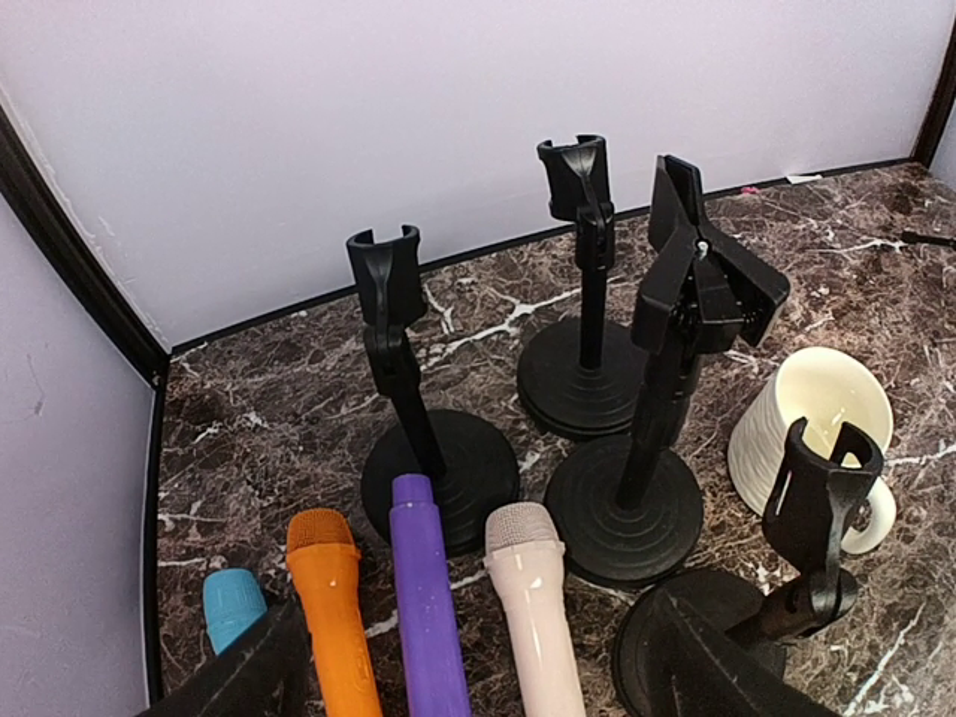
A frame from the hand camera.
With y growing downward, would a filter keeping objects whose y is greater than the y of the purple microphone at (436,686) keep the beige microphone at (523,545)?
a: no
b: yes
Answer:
a
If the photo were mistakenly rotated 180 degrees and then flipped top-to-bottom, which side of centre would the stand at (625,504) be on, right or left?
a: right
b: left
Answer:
b
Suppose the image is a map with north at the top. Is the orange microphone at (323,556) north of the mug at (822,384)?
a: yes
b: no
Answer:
b
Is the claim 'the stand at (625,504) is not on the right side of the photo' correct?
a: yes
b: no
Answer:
b
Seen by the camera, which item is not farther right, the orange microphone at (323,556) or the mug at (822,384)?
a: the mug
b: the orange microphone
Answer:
b
